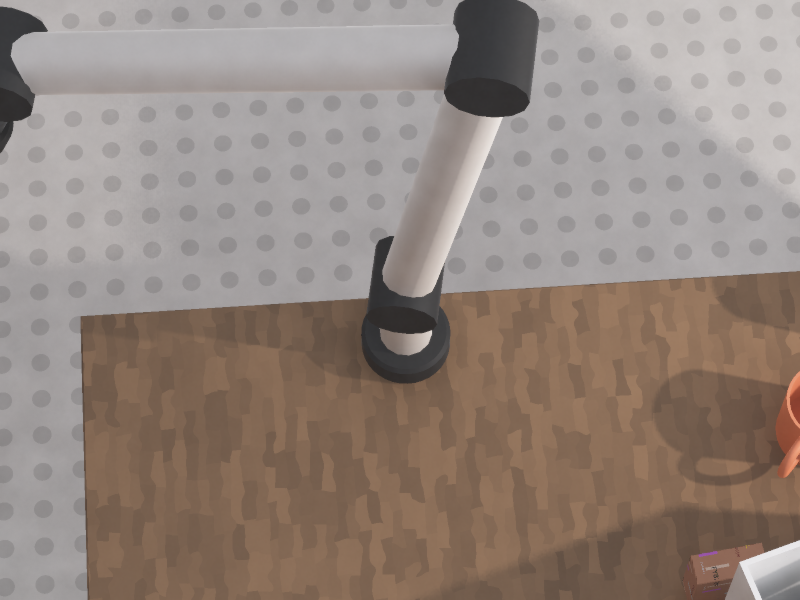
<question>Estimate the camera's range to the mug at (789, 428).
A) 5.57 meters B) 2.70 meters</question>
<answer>B)</answer>
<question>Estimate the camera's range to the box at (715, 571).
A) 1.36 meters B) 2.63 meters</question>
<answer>B)</answer>
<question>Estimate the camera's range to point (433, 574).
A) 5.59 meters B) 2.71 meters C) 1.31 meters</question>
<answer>B)</answer>
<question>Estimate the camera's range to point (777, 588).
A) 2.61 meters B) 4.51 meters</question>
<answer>A)</answer>
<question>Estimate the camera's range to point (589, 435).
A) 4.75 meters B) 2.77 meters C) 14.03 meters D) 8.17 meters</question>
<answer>B)</answer>
